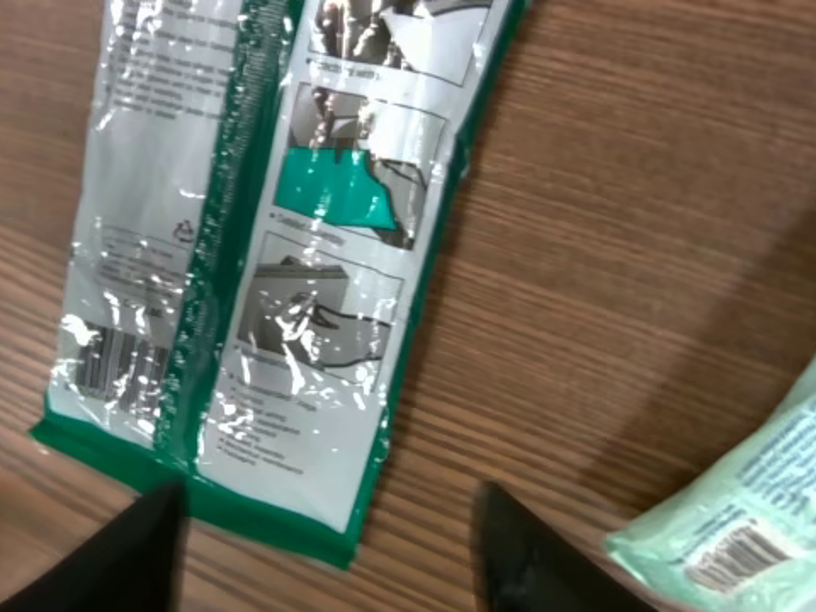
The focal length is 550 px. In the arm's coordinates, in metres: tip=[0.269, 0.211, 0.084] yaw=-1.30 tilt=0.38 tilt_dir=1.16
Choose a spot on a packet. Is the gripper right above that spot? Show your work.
Packet: pixel (288, 116)
Spot straight below the gripper: (410, 366)
Error right in the picture ~ -0.039 m
Error up in the picture ~ 0.076 m
Picture right, in the arm's axes = (cos(yaw), sin(yaw)) = (cos(-1.30), sin(-1.30)) = (0.267, -0.964)
Picture up, in the arm's axes = (-sin(yaw), cos(yaw)) = (0.964, 0.267)
Move = error right * picture right + error up * picture up = -0.039 * (0.267, -0.964) + 0.076 * (0.964, 0.267) = (0.063, 0.058) m
Goal = tip + move = (0.269, 0.211) + (0.063, 0.058) = (0.332, 0.269) m
Distance to move = sqrt(0.063**2 + 0.058**2) = 0.086 m
Lined up (within 0.02 m)? 0.086 >= 0.02, so no
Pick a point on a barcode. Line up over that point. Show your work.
Barcode: pixel (745, 553)
Spot straight below the gripper: (410, 366)
Error right in the picture ~ 0.091 m
Error up in the picture ~ -0.037 m
Picture right, in the arm's axes = (cos(yaw), sin(yaw)) = (cos(-1.30), sin(-1.30)) = (0.267, -0.964)
Picture up, in the arm's axes = (-sin(yaw), cos(yaw)) = (0.964, 0.267)
Move = error right * picture right + error up * picture up = 0.091 * (0.267, -0.964) + (-0.037) * (0.964, 0.267) = (-0.011, -0.098) m
Goal = tip + move = (0.269, 0.211) + (-0.011, -0.098) = (0.258, 0.113) m
Distance to move = sqrt((-0.011)**2 + (-0.098)**2) = 0.099 m
Lined up already (within 0.02 m)? 0.099 >= 0.02, so no
